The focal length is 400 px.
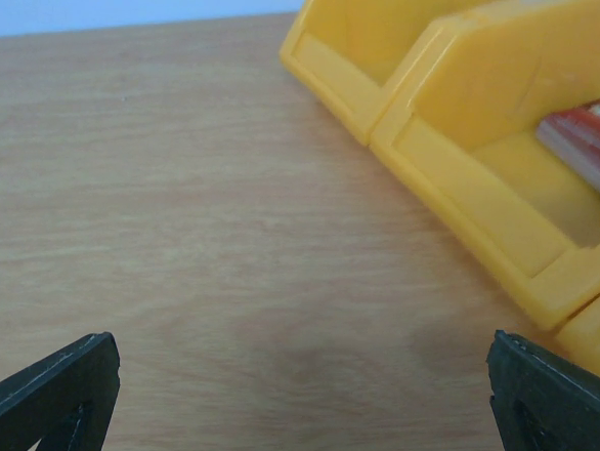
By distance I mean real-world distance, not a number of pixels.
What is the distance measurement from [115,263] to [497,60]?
217mm

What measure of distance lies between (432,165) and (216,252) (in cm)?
11.2

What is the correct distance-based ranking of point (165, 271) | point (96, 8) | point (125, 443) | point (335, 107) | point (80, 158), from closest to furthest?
point (125, 443) → point (165, 271) → point (335, 107) → point (80, 158) → point (96, 8)

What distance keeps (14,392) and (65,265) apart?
15.6cm

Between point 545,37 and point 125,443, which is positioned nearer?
point 125,443

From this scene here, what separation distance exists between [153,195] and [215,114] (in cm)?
8.7

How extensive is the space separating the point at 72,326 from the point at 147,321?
35mm

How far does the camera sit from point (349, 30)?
285 mm

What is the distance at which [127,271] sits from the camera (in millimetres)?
201

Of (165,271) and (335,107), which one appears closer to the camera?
(165,271)

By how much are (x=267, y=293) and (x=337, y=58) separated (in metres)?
0.149

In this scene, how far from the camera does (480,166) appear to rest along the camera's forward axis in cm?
16.7

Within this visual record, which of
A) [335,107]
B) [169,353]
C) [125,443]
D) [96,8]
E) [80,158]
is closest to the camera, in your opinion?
[125,443]

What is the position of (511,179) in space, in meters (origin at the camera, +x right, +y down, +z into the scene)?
(0.117, -0.025, 0.221)

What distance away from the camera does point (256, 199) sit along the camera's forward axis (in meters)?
0.228

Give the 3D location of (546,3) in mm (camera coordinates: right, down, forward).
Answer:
(119, -107, 190)

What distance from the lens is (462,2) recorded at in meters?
0.305

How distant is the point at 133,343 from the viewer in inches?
6.83

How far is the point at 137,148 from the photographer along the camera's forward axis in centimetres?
27.1

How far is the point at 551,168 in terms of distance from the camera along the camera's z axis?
0.224 m

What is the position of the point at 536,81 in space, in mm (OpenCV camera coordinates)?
(130, -80, 219)

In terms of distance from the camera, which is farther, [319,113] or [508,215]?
[319,113]

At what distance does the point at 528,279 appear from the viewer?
0.142 m
